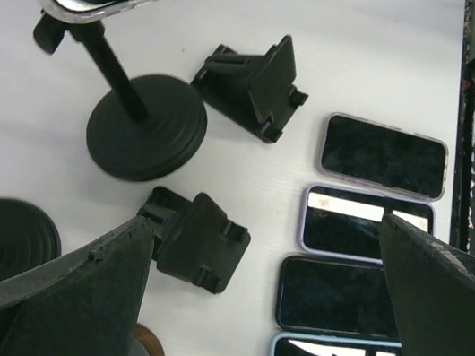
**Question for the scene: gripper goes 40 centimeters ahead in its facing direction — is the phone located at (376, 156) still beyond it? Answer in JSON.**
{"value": false}

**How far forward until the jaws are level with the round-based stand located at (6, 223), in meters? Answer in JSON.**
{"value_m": 0.120}

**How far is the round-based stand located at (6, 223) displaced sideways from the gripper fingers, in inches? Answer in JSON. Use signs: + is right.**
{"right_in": -9.9}

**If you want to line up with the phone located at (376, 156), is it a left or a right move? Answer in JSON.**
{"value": "right"}

